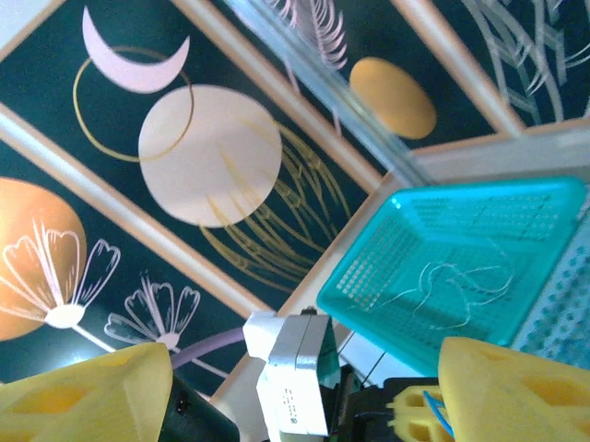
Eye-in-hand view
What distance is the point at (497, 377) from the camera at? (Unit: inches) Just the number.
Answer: 2.7
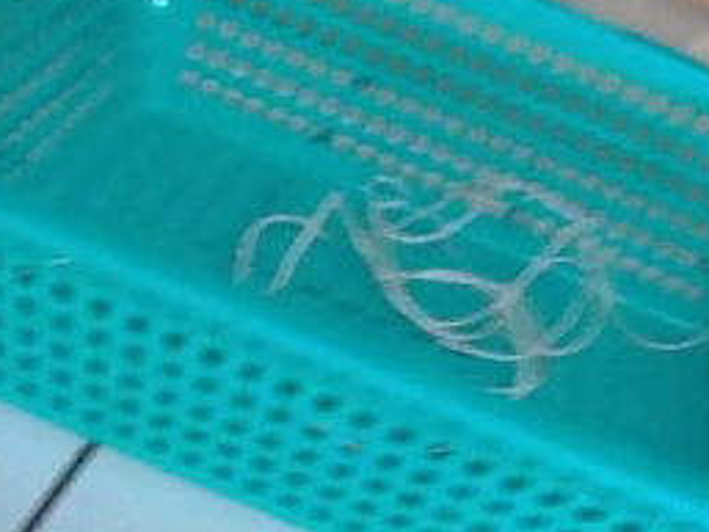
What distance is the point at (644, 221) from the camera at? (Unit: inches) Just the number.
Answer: 18.5
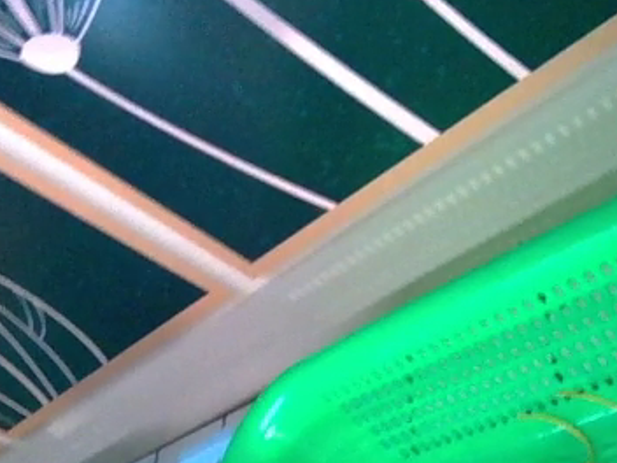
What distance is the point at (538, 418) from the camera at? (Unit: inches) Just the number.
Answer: 13.1
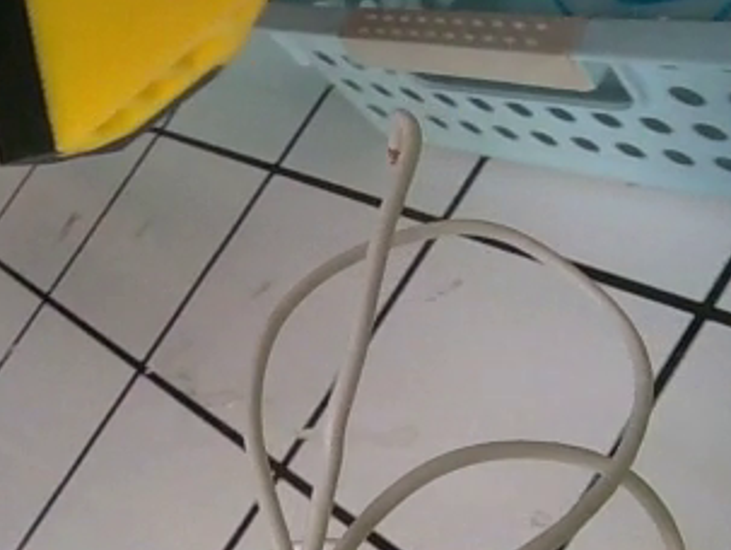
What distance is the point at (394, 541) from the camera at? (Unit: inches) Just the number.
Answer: 10.8
